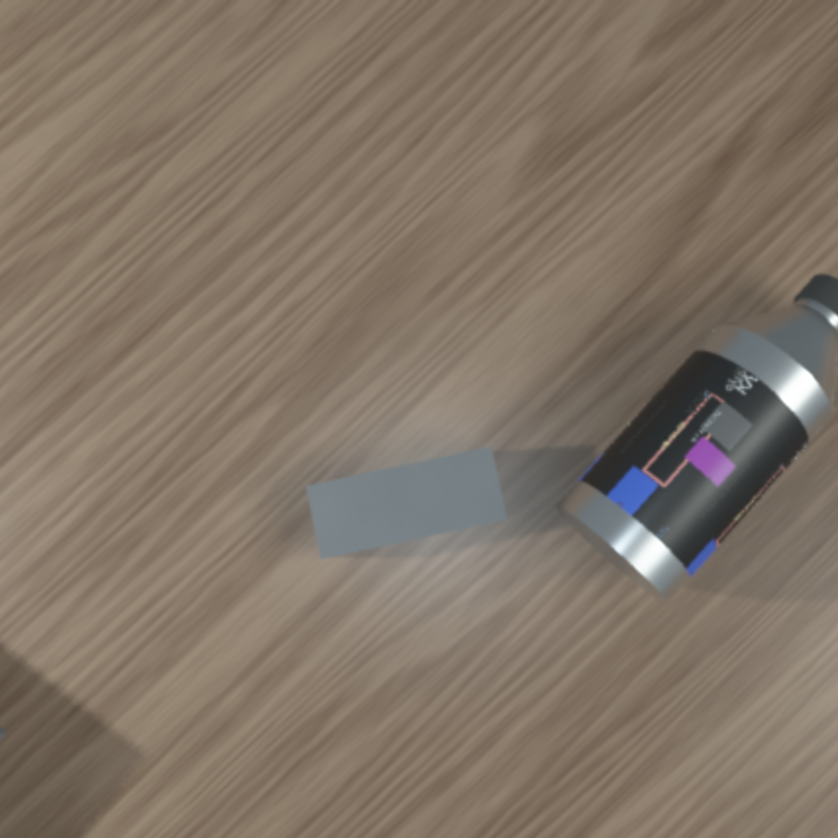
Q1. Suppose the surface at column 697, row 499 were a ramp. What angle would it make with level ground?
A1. 13 deg

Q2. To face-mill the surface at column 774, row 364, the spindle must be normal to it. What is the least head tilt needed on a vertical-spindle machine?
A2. 11 deg

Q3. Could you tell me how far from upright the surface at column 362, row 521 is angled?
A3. 90 deg

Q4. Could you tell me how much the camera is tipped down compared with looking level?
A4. 83 deg

